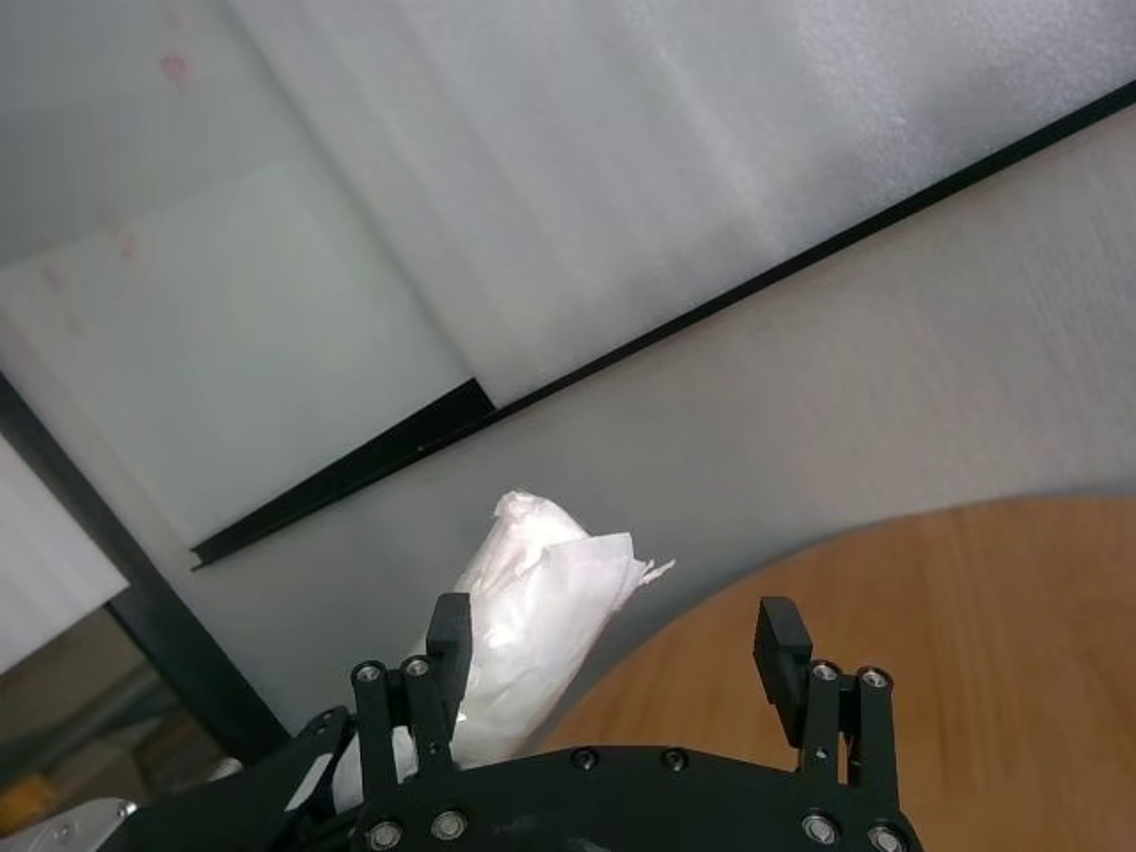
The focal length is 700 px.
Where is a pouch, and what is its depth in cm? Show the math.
Position in the image: (526, 620)
Edge pixels: (460, 577), (575, 672)
Apparent span = √((575 − 460)² + (672 − 577)²) = 149 px
True span ≈ 4.5 cm
Depth = focal length × true span / apparent span = 700 × 4.5 / 149 = 21.1 cm
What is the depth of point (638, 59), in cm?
50.9
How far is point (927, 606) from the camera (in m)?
0.490
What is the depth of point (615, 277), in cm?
61.9
